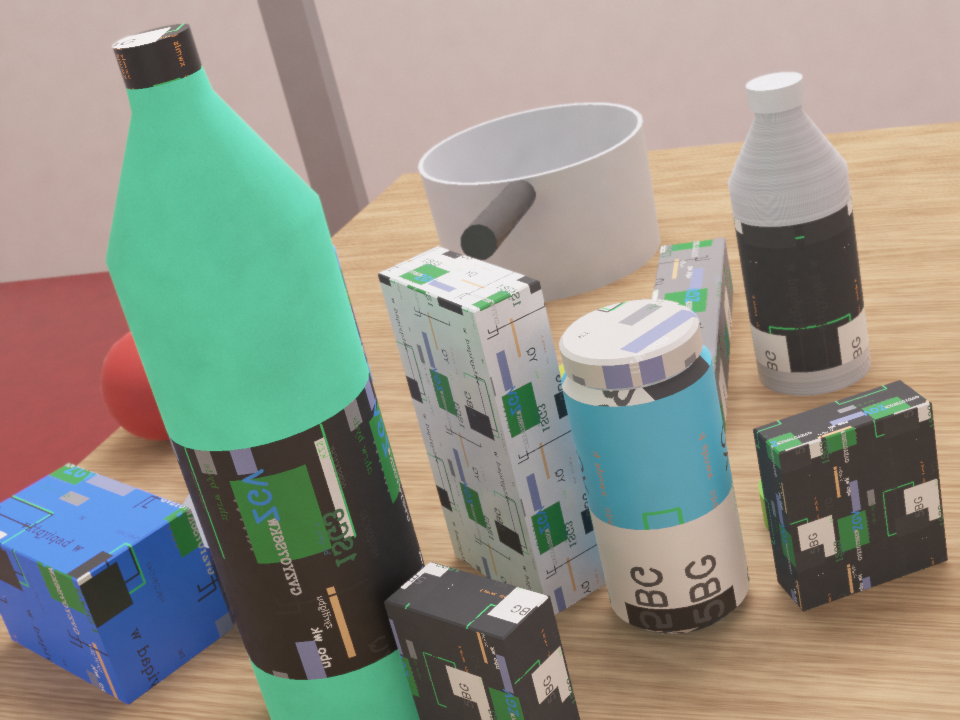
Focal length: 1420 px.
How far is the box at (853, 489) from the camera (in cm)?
66.8
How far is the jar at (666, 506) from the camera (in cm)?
63.6
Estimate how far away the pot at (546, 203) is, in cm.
103.3
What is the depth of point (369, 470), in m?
0.588
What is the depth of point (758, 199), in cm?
77.1
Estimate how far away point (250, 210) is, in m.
0.534
